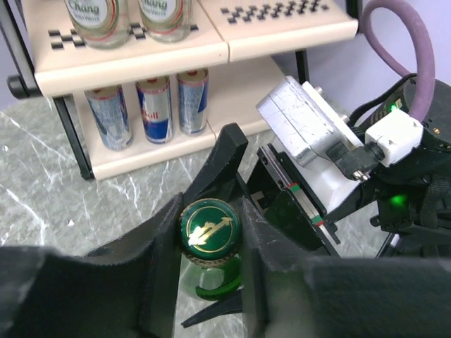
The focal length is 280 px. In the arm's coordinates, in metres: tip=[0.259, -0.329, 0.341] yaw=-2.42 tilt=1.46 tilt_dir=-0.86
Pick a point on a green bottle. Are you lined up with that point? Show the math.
Green bottle: at (210, 227)
Spot straight below the gripper: (189, 296)
Gap right in the picture ≈ -0.003 m
Gap up in the picture ≈ -0.021 m, ignoring height (the point only appears above the landing spot because of the viewpoint)
Picture right, in the arm's axes = (cos(yaw), sin(yaw)) = (cos(-2.42), sin(-2.42)) = (-0.751, -0.661)
Picture up, in the arm's axes = (-sin(yaw), cos(yaw)) = (0.661, -0.751)
Move = gap right × picture right + gap up × picture up = -0.003 × (-0.751, -0.661) + (-0.021) × (0.661, -0.751) = (-0.012, 0.018) m
Target = tip + move = (0.259, -0.329) + (-0.012, 0.018) = (0.247, -0.311) m
Distance to move = √((-0.012)² + 0.018²) = 0.022 m
Lined up (within 0.02 m)? 0.022 ≥ 0.02, so no
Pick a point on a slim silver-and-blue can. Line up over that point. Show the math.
Slim silver-and-blue can: at (107, 102)
Spot straight below the gripper: (189, 296)
Gap right in the picture ≈ -0.143 m
Gap up in the picture ≈ 0.227 m
Picture right, in the arm's axes = (cos(yaw), sin(yaw)) = (cos(-2.42), sin(-2.42)) = (-0.751, -0.661)
Picture up, in the arm's axes = (-sin(yaw), cos(yaw)) = (0.661, -0.751)
Move = gap right × picture right + gap up × picture up = -0.143 × (-0.751, -0.661) + 0.227 × (0.661, -0.751) = (0.257, -0.076) m
Target = tip + move = (0.259, -0.329) + (0.257, -0.076) = (0.516, -0.405) m
Distance to move = √(0.257² + (-0.076)²) = 0.268 m
Lined up before moving (within 0.02 m)? 0.268 ≥ 0.02, so no
